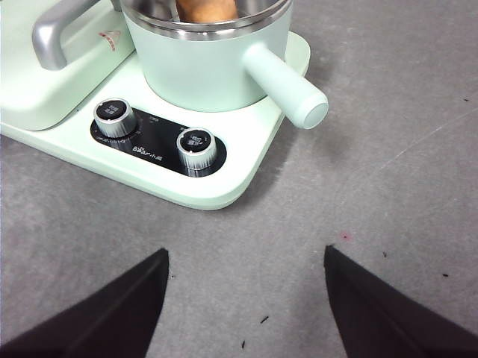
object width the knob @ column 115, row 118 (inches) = 1.3
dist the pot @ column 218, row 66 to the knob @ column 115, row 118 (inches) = 4.1
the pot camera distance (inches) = 11.4
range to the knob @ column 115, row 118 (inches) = 12.0
